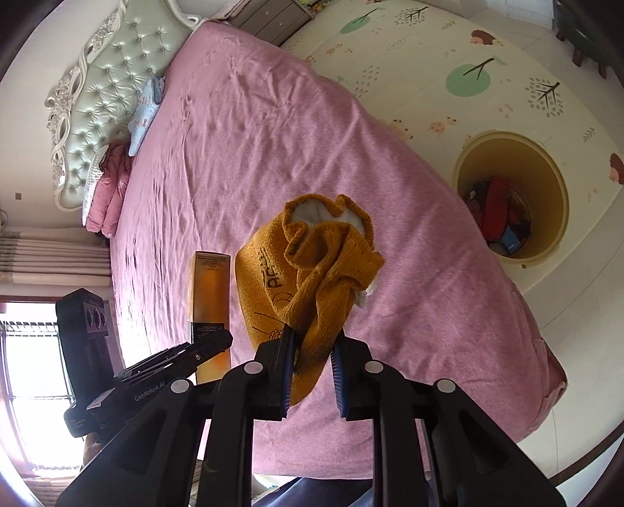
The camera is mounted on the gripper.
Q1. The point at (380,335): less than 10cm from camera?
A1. No.

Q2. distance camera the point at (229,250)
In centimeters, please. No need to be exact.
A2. About 39cm.

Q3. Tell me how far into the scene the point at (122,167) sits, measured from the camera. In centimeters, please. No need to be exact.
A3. About 121cm.

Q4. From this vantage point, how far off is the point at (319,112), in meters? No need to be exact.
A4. About 0.30m.

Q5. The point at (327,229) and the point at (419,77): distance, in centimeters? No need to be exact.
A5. About 99cm.

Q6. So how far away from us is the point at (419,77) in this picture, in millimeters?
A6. About 652mm.

